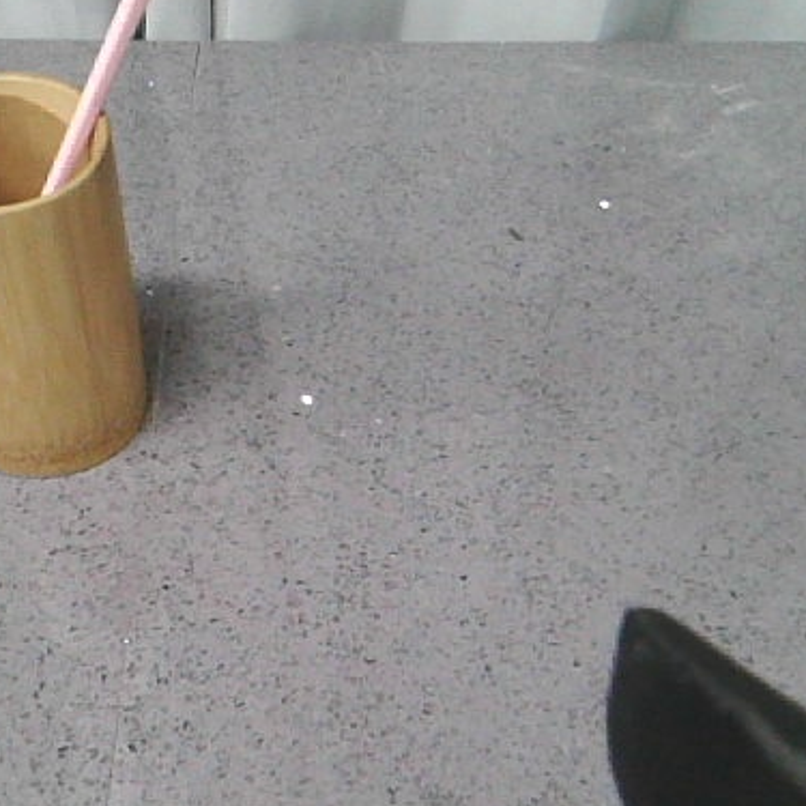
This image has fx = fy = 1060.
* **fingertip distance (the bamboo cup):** 24.1 centimeters
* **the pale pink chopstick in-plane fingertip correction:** 5.5 centimeters left, 6.5 centimeters up
